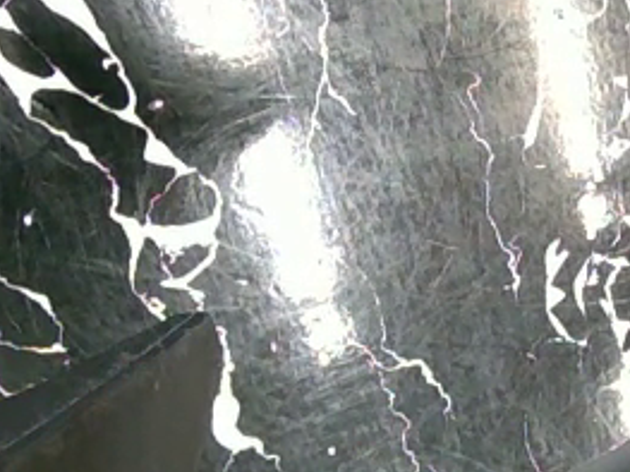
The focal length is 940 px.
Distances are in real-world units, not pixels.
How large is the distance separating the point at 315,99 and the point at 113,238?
6.0cm

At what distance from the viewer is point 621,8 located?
26.6 centimetres

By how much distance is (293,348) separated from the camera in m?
0.264

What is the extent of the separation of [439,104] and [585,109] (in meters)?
0.049

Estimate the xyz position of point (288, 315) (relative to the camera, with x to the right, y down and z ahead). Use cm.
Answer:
(-0.6, 2.1, 26.0)

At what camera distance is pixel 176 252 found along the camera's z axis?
0.807ft

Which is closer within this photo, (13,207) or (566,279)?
(13,207)

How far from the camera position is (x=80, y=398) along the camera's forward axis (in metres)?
0.109

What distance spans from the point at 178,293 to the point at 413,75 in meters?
0.084

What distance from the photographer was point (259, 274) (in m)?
0.255

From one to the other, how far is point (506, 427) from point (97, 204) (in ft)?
0.474

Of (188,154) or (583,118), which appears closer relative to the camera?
(188,154)

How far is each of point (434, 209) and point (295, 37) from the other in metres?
0.063

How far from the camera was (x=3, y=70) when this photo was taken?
0.222 m

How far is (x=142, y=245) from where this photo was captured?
243 mm

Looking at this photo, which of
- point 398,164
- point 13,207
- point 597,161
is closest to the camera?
point 13,207

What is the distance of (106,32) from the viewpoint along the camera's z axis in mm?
226

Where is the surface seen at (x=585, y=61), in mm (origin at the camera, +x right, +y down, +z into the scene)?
(80, -52, 267)

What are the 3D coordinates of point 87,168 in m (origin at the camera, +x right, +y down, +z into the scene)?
(-0.052, -0.016, 0.234)

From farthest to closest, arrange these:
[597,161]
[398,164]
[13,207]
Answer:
[597,161]
[398,164]
[13,207]

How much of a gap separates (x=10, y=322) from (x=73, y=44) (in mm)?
68

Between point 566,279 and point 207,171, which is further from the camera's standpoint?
point 566,279

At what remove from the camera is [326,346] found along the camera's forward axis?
26.7cm
